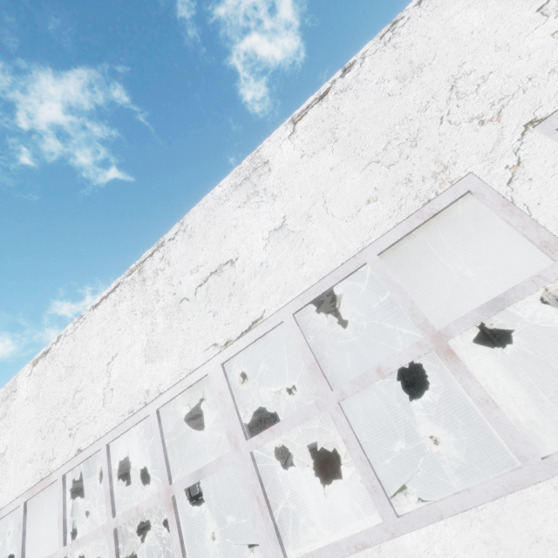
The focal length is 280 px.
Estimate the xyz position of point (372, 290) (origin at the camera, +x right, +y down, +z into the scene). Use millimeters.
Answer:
(3372, 424, 10039)

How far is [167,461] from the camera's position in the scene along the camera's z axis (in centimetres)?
404

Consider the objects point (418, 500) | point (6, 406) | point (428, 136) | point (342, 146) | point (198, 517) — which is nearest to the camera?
point (428, 136)

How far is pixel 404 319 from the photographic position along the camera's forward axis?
52.5 ft

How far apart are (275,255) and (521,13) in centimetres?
405

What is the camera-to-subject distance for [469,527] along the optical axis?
7.42 ft

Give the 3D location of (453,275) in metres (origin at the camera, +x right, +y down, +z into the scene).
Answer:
(8.16, -0.14, 13.02)

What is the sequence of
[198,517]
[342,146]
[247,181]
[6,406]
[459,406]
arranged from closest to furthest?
[342,146], [247,181], [6,406], [459,406], [198,517]

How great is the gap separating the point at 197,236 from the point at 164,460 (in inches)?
139

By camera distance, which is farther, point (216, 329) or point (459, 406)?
point (459, 406)

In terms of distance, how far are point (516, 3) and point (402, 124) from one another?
178cm

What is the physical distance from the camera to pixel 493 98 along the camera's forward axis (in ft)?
10.3

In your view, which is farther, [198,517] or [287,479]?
[198,517]

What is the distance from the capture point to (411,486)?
7926 millimetres

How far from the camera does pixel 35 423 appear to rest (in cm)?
593

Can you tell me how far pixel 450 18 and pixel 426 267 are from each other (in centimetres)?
811

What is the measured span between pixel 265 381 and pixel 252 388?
29.1 inches

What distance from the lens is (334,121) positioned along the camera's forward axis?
4.18 metres

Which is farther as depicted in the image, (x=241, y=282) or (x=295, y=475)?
(x=295, y=475)

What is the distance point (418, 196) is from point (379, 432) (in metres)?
11.4

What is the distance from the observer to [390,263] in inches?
345

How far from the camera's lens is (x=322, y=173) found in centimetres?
402

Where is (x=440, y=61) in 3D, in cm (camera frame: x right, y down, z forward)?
(208, -280, 359)
